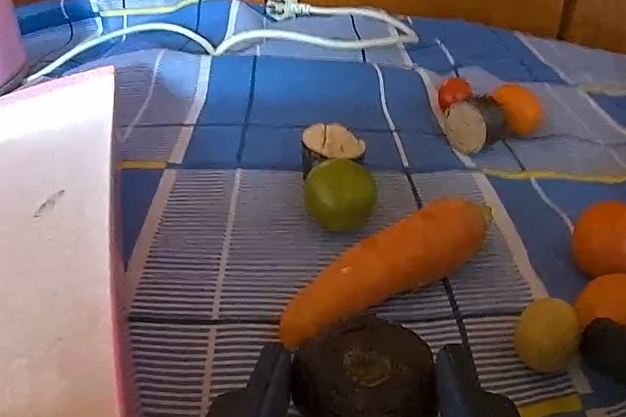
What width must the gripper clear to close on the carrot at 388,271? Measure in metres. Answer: roughly 0.025 m
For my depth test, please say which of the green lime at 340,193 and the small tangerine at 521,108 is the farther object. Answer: the small tangerine
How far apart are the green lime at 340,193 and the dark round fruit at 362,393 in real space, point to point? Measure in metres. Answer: roughly 0.098 m
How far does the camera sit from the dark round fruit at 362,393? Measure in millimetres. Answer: roughly 118 mm
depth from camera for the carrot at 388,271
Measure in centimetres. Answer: roughly 16.6 cm
